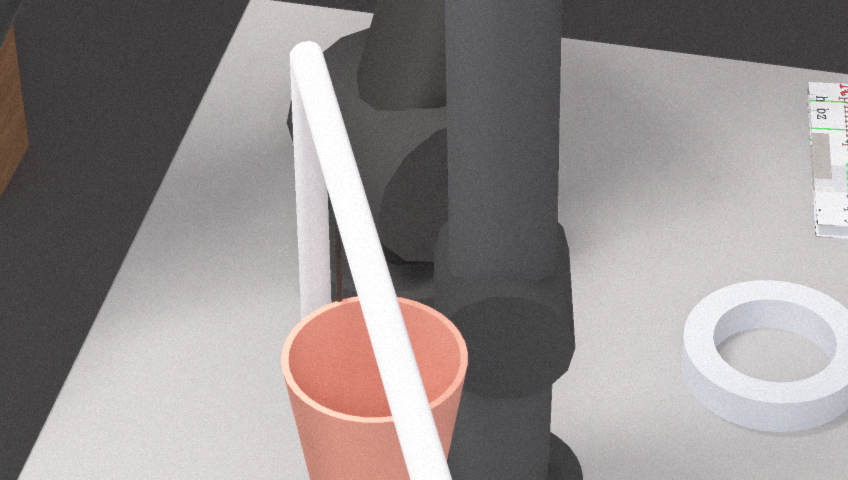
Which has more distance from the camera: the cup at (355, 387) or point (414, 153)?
Point (414, 153)
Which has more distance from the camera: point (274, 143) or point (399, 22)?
Point (274, 143)
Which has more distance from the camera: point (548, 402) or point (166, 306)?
Point (166, 306)
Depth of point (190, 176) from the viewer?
Roughly 1.69 m
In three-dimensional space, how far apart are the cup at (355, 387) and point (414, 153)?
Roughly 0.40 m
